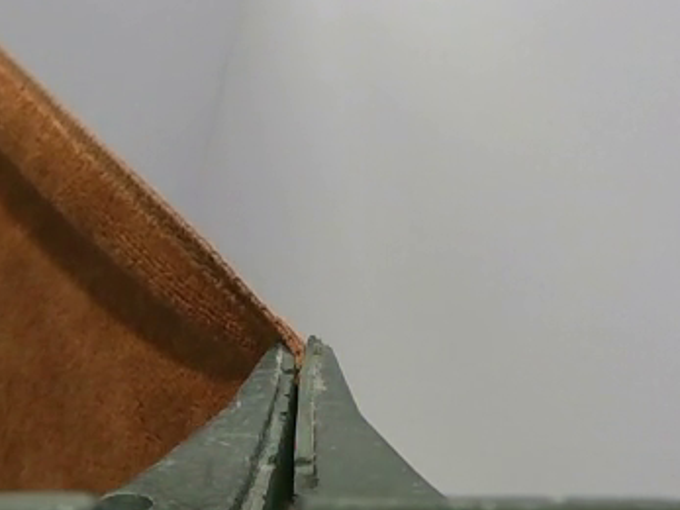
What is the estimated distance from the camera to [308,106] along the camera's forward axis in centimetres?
92.5

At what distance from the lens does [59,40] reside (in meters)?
0.865

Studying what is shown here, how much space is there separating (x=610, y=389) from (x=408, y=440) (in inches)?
10.11

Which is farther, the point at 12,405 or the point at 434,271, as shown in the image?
the point at 434,271

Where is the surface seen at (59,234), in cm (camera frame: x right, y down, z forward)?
(-8.4, -0.6, 23.0)

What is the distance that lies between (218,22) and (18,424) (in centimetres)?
86.5

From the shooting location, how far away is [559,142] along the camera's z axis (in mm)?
711

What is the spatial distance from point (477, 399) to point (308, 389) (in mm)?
717

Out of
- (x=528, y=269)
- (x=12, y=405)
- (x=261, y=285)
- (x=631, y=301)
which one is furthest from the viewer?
(x=261, y=285)

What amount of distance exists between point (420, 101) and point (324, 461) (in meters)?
0.754

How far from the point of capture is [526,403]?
763 millimetres

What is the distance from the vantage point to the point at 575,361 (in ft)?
2.369

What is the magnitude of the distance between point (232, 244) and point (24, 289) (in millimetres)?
819

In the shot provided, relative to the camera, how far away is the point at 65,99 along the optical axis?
89.9 cm

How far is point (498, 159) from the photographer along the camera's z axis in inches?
29.75

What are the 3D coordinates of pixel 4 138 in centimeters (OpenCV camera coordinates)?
(-10.3, -3.6, 23.5)

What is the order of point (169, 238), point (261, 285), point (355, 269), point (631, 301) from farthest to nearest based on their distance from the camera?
point (261, 285) > point (355, 269) > point (631, 301) > point (169, 238)

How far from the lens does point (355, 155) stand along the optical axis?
0.881 meters

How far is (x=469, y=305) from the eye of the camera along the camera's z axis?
0.797 metres

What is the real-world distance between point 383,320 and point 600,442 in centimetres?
27.2

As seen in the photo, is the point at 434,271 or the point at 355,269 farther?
the point at 355,269

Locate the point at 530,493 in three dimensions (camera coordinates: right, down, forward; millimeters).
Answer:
(191, 240, 773)

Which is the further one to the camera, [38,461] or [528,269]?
[528,269]
